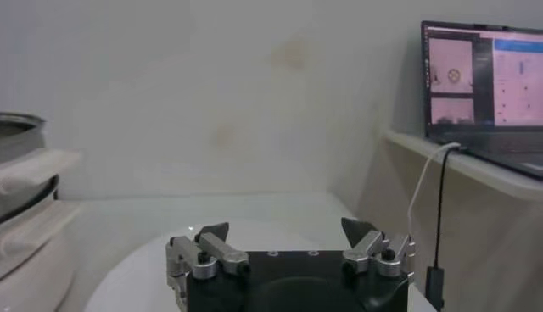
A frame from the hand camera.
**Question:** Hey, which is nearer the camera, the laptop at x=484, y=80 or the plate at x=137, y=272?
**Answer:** Between the plate at x=137, y=272 and the laptop at x=484, y=80, the nearer to the camera turns out to be the plate.

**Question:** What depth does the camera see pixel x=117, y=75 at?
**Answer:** Measured from the camera, pixel x=117, y=75 is 55.1 centimeters away.

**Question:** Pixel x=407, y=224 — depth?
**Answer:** In this image, the depth of pixel x=407, y=224 is roughly 79.5 centimeters.

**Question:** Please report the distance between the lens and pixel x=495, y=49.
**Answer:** Looking through the camera, pixel x=495, y=49 is about 65.8 centimeters away.

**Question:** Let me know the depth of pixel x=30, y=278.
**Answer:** The distance from the camera to pixel x=30, y=278 is 29.8 centimeters.

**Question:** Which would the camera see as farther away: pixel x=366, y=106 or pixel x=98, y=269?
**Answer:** Between pixel x=366, y=106 and pixel x=98, y=269, the greater distance from the camera belongs to pixel x=366, y=106.

